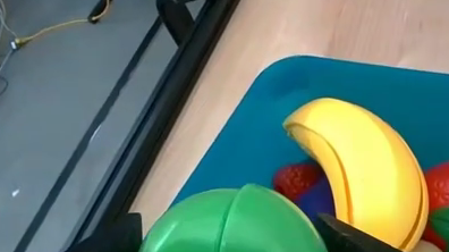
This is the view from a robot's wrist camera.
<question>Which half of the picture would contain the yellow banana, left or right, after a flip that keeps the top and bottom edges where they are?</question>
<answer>left</answer>
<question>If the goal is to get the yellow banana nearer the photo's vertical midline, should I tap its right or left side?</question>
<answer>right</answer>
